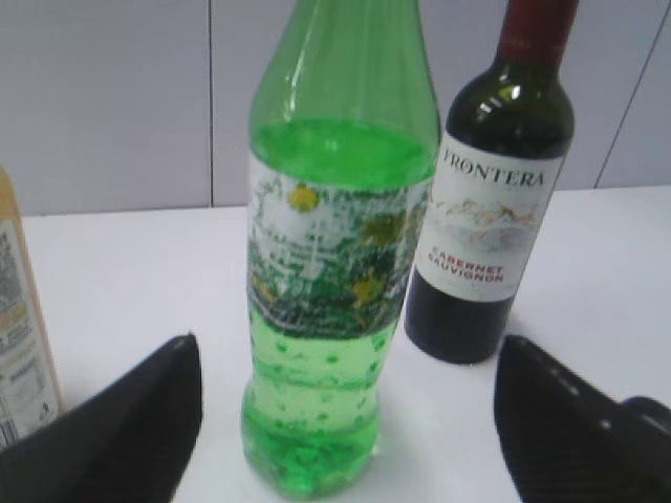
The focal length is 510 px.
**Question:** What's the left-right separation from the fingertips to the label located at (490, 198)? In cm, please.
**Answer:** Roughly 6.9 cm to the right.

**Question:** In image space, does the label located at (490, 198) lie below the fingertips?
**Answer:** No.

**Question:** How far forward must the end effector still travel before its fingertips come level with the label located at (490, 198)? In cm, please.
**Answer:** 13.4 cm forward.

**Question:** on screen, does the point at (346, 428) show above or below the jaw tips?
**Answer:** In the photo, the point at (346, 428) is below the jaw tips.

